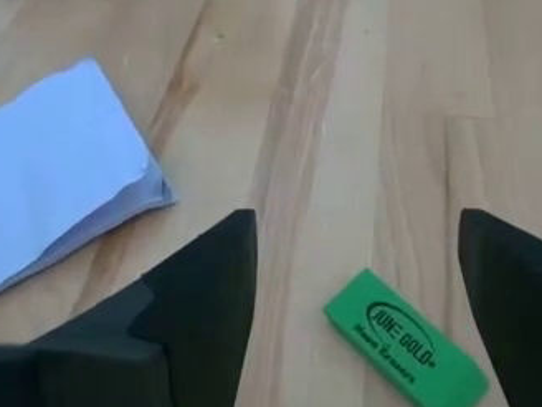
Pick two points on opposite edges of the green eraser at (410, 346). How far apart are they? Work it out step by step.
Physical size ~ 2.0 cm
Endpoints: (383, 375), (432, 325)
Size in pixels = sqrt((432 - 383)**2 + (375 - 325)**2) = 70 px
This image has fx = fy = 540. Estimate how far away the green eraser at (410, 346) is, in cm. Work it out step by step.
Distance = focal length * physical size / size in pixels = 540 * 2.0 / 70 = 15.4 cm
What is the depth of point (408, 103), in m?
0.23
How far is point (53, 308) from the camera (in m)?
0.17
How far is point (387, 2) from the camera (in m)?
0.27
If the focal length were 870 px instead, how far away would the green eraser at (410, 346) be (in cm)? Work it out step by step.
Distance = focal length * physical size / size in pixels = 870 * 2.0 / 70 = 24.9 cm
